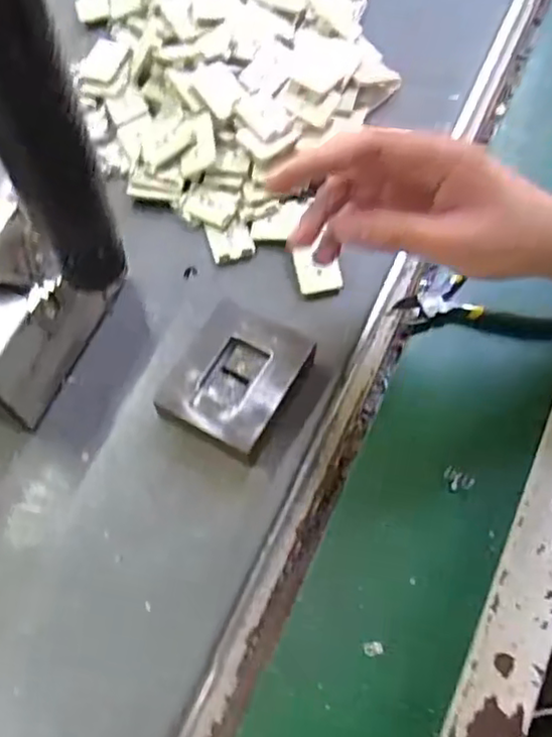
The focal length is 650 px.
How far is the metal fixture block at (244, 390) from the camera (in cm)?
39.2
